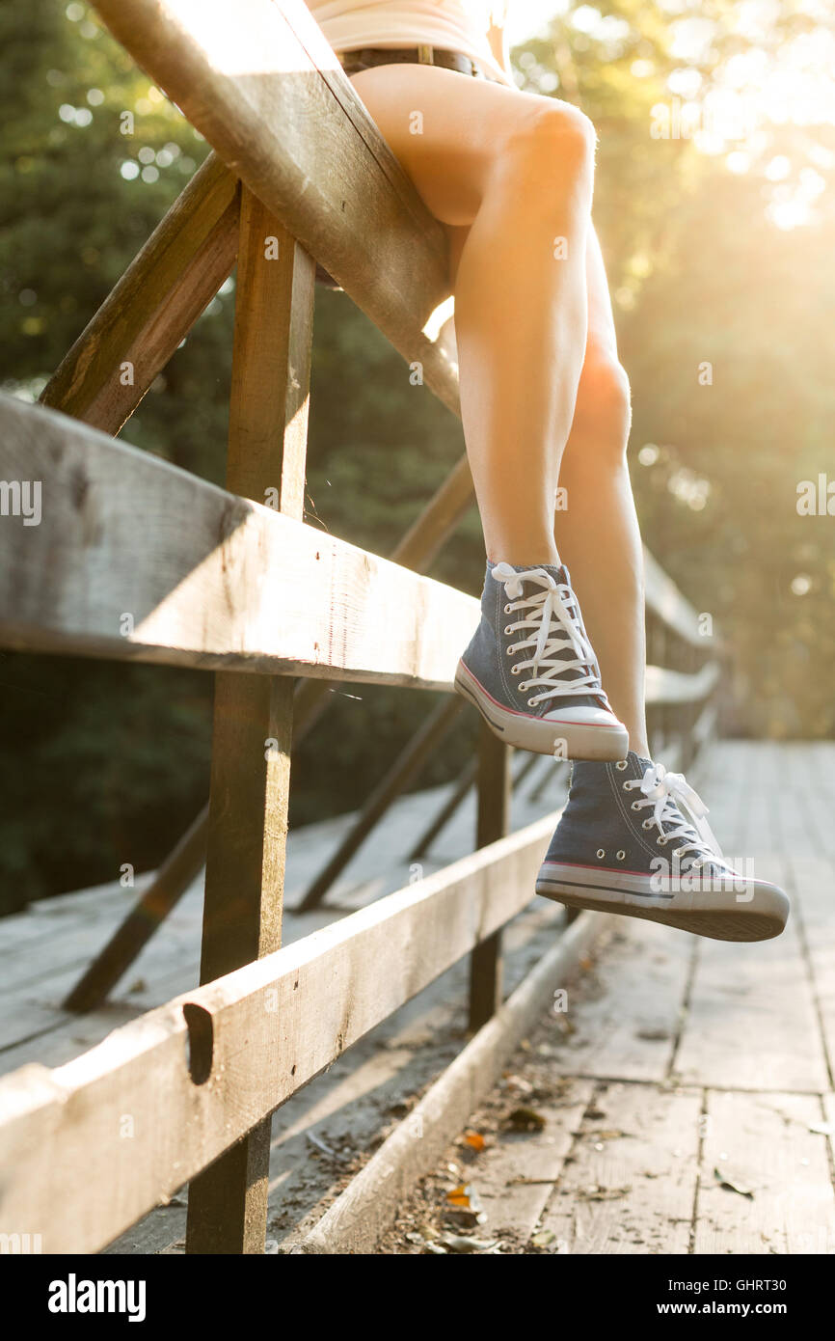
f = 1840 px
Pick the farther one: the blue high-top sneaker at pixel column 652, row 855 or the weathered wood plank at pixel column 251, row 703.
The blue high-top sneaker.

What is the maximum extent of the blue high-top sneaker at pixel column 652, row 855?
Approx. 24.2 centimeters.

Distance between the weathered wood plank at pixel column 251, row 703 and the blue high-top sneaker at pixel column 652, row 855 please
Approx. 46.6 centimeters.

